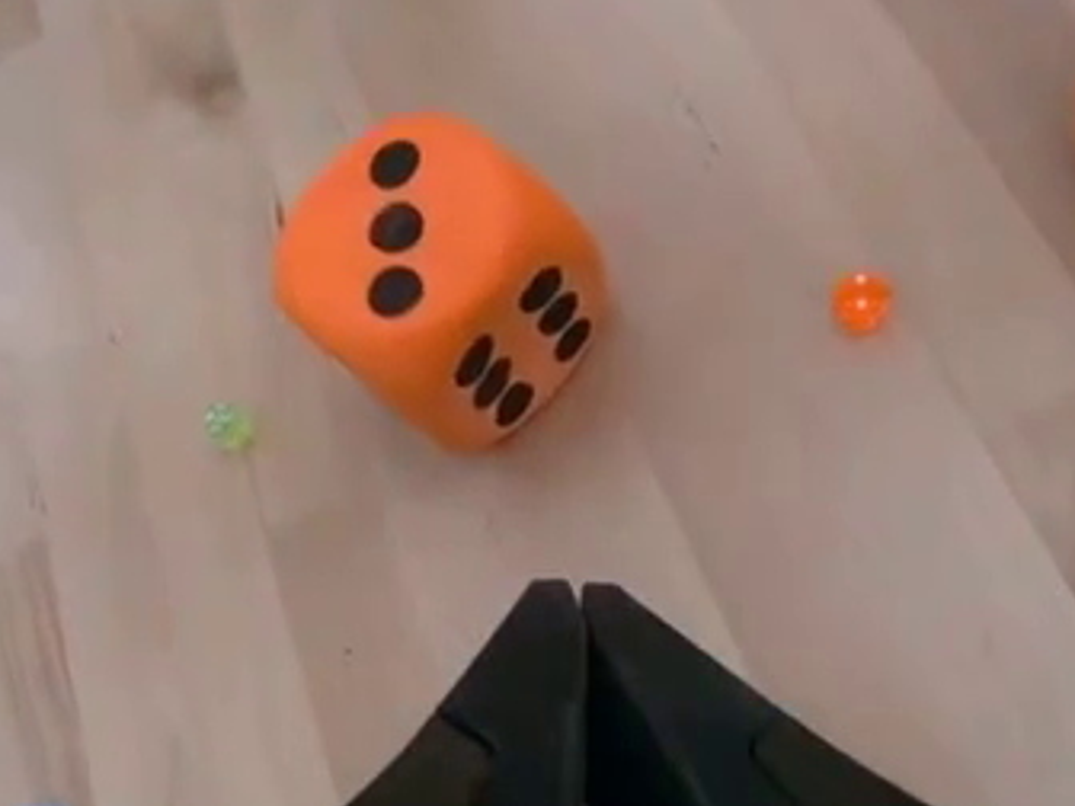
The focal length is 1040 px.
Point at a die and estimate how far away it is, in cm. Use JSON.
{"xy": [439, 279], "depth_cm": 29.1}
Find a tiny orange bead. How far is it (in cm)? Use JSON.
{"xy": [859, 292], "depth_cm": 32.6}
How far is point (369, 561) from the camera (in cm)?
36.6
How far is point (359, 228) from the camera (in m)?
0.304
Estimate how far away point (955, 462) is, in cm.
31.0
